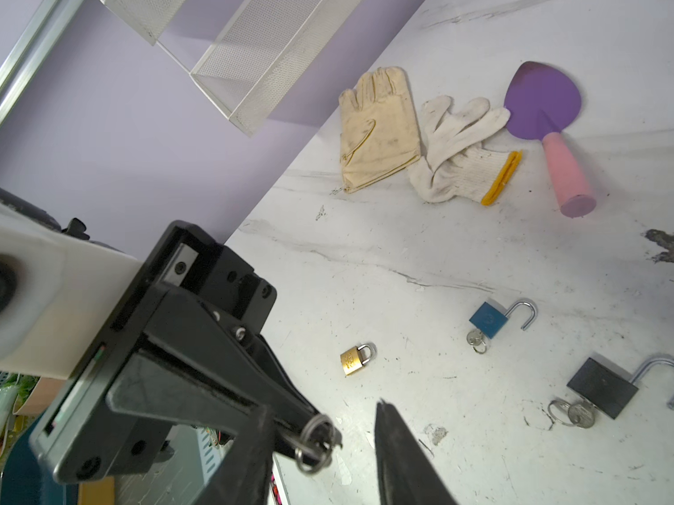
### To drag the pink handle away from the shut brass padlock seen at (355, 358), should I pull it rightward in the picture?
yes

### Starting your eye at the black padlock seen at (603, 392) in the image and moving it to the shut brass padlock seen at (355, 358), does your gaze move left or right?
left

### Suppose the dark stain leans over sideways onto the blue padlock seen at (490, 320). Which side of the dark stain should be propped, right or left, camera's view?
left

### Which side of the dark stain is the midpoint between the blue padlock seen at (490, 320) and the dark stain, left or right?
left

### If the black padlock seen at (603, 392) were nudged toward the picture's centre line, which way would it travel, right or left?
left

